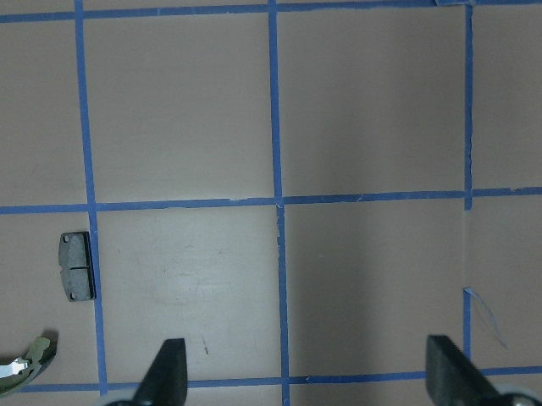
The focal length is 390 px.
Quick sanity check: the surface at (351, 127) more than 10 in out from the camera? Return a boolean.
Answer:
True
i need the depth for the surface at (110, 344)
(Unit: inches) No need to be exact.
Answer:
20
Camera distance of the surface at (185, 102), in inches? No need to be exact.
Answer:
19
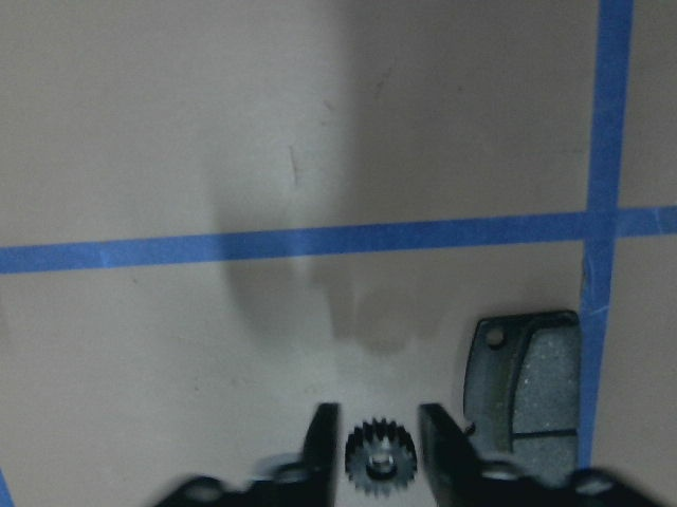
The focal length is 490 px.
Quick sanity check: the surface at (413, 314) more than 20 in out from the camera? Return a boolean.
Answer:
False
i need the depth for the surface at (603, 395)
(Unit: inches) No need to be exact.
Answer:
7
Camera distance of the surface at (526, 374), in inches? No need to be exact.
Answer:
7
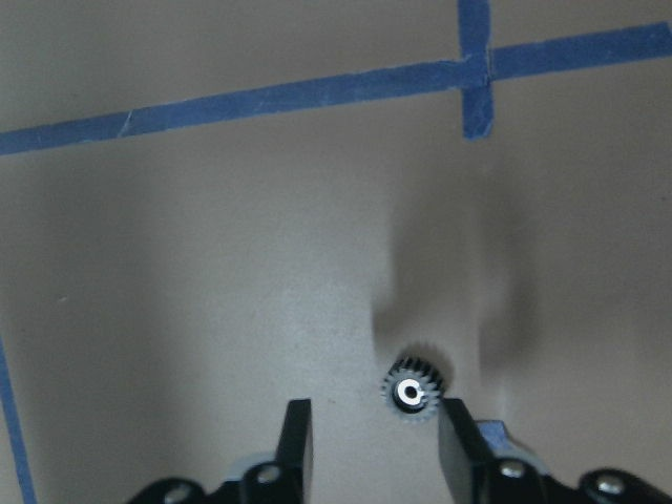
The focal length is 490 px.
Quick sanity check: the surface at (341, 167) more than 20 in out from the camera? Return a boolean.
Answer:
False
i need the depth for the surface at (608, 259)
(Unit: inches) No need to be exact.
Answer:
6
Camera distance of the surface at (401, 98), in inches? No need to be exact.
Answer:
7
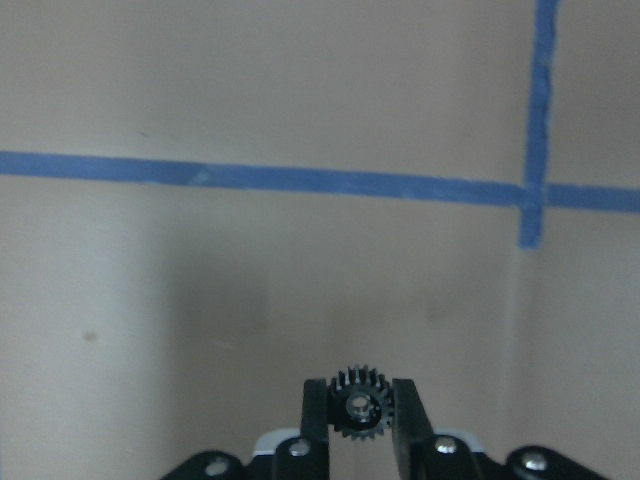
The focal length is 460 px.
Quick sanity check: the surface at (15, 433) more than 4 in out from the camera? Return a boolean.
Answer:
True
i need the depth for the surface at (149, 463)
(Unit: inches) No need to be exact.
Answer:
8
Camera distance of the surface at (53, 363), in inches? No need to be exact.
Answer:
8
